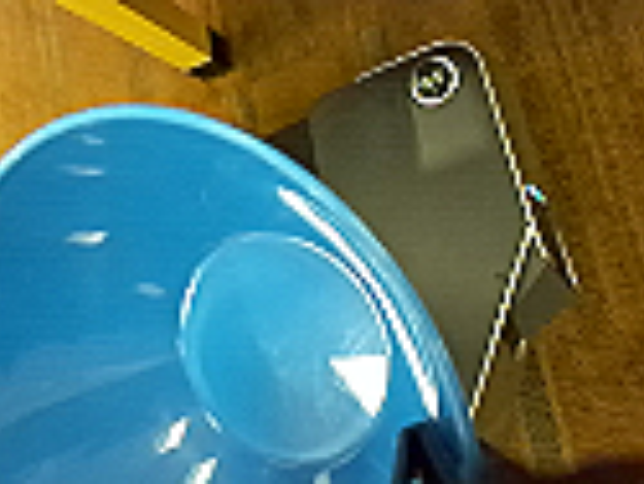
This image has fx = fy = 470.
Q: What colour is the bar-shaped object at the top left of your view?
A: Yellow, with a black end
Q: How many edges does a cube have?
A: A cube has twelve edges.
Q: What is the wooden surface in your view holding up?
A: A bowl, a dark flat object with a round ring near its corner, and a bar-shaped object appear to be resting on the wooden surface.
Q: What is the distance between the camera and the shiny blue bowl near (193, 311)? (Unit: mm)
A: 200
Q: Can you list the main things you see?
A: Blue bowl, dark flat object with a round ring, yellow bar, wooden surface
